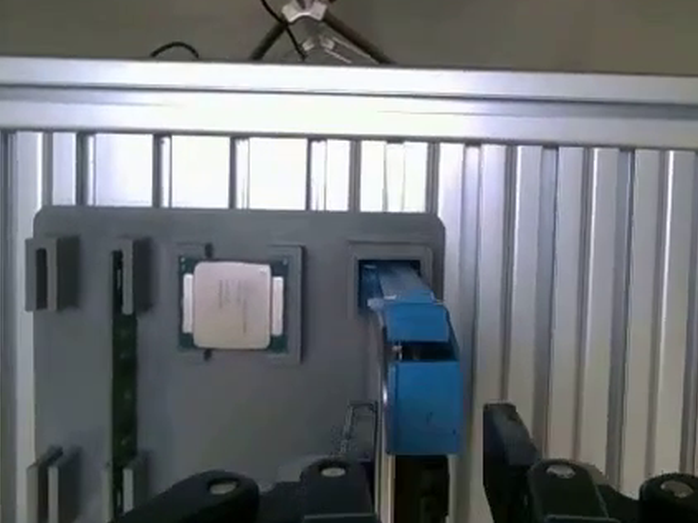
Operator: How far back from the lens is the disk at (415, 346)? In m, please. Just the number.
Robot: 0.177
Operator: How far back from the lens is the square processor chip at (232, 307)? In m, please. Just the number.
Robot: 0.314
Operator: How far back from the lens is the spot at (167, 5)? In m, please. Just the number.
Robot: 1.131
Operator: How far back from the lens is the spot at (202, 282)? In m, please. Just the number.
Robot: 0.314
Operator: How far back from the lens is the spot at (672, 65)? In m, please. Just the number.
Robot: 1.105
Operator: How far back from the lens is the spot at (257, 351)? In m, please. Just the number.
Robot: 0.329
